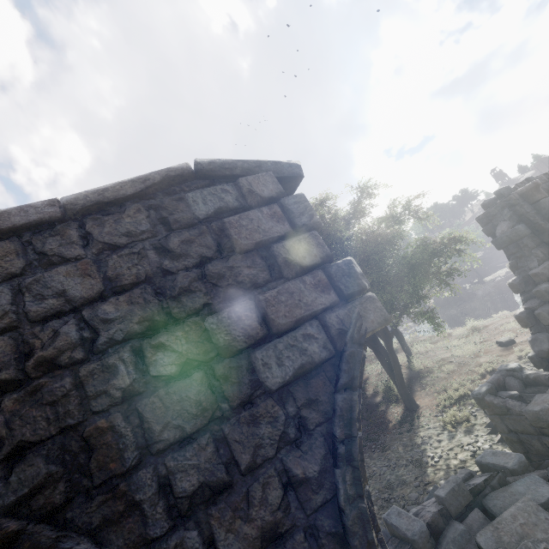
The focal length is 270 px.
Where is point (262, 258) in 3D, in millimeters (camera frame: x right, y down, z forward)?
(-120, -153, 2646)

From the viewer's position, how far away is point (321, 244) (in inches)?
110

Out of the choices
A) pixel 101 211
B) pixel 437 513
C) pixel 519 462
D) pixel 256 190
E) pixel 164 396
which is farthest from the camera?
pixel 519 462

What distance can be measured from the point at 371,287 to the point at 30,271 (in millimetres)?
9646

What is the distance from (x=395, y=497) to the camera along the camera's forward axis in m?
7.49

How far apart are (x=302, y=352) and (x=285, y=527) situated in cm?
115

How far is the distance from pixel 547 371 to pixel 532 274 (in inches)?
98.5

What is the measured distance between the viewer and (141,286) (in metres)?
2.31

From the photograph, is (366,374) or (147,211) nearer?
(147,211)

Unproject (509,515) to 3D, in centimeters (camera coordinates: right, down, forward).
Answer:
(358, 367, 419)

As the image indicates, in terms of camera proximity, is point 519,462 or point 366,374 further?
point 366,374

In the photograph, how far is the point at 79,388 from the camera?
1.93 meters

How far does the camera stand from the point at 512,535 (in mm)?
3973

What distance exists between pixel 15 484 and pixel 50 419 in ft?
1.18

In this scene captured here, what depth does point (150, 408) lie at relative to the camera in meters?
1.96

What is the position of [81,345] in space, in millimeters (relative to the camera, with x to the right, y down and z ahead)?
(-1436, 528, 2047)

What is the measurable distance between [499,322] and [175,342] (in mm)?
20006

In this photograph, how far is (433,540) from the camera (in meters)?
4.39

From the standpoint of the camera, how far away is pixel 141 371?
2.05 metres

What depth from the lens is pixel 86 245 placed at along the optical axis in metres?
2.37

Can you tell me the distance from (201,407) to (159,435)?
12.4 inches

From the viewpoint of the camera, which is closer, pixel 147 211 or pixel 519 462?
pixel 147 211

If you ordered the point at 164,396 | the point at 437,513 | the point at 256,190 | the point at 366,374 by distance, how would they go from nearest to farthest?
the point at 164,396, the point at 256,190, the point at 437,513, the point at 366,374
